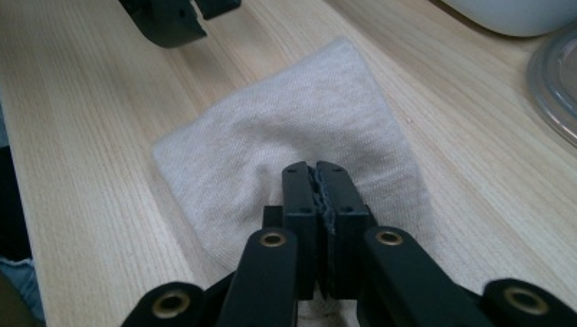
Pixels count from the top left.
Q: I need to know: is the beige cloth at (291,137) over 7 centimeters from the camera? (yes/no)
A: yes
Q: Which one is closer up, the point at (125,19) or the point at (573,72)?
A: the point at (573,72)
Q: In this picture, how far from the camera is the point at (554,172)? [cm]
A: 12.3 centimeters
